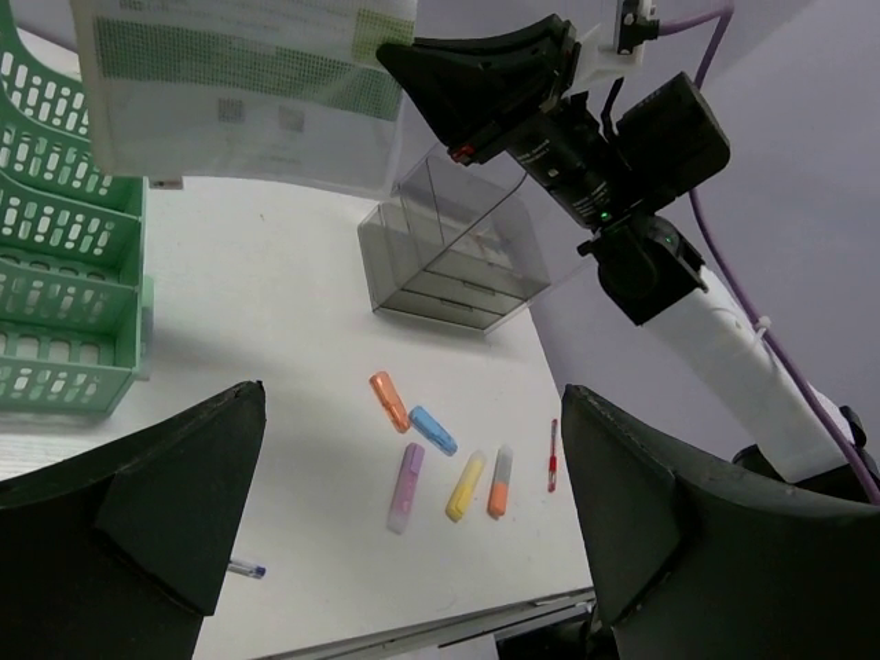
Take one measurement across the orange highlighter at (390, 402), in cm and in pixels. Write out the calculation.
Physical span ≈ 8.6 cm
Opposite edges: (376, 373), (405, 431)
Span in pixels = √((405 - 376)² + (431 - 373)²) = 65 px
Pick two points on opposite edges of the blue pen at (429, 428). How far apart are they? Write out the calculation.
Physical span ≈ 8.6 cm
Opposite edges: (411, 410), (454, 453)
Span in pixels = √((454 - 411)² + (453 - 410)²) = 61 px
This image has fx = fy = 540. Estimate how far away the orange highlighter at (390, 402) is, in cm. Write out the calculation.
Distance from the camera = focal length · physical span / span in pixels = 540 · 8.6 / 65 = 71.4 cm
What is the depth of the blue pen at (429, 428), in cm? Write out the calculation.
Distance from the camera = focal length · physical span / span in pixels = 540 · 8.6 / 61 = 76.1 cm
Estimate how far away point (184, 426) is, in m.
0.108
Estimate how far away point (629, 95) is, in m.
0.942
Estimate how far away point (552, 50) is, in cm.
33.2
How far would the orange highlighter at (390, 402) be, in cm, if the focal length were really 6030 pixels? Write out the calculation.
Distance from the camera = focal length · physical span / span in pixels = 6030 · 8.6 / 65 = 797.8 cm
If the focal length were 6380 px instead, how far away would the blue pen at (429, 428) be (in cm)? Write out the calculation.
Distance from the camera = focal length · physical span / span in pixels = 6380 · 8.6 / 61 = 899.5 cm
